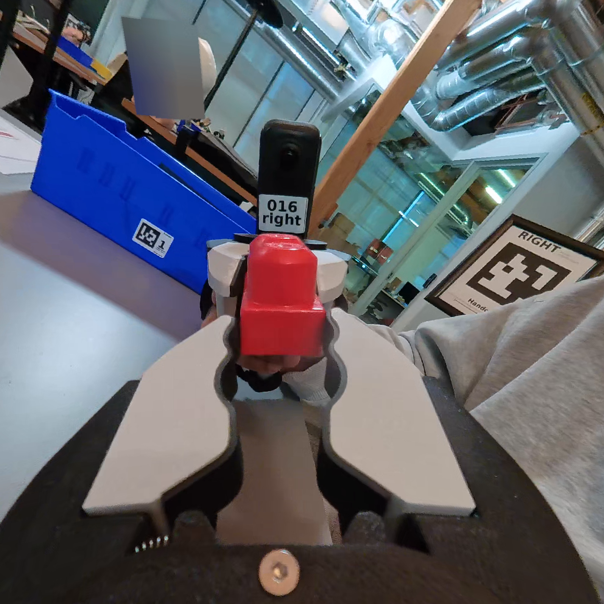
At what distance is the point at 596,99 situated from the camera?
2.346 meters

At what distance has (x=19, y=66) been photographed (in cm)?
243.1

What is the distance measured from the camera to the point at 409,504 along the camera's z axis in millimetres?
60

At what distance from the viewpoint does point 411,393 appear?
3.40 inches

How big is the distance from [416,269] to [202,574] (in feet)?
15.919

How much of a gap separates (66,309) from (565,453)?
1.268 ft

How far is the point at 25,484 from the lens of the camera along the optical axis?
130mm

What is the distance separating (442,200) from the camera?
4.000m

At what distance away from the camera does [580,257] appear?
0.823 metres

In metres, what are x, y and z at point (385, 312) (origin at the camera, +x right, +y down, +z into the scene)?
(1.168, 0.205, 4.953)

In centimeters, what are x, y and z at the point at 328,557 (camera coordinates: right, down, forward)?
(0.4, 3.9, 4.7)

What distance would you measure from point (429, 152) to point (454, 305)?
4.893 m

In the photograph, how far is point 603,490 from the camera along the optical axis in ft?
0.735

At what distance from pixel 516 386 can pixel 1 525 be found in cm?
35.0

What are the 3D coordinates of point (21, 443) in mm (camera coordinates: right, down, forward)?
(-129, 66, 144)

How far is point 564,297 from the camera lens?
0.351m

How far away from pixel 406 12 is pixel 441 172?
195.9 centimetres
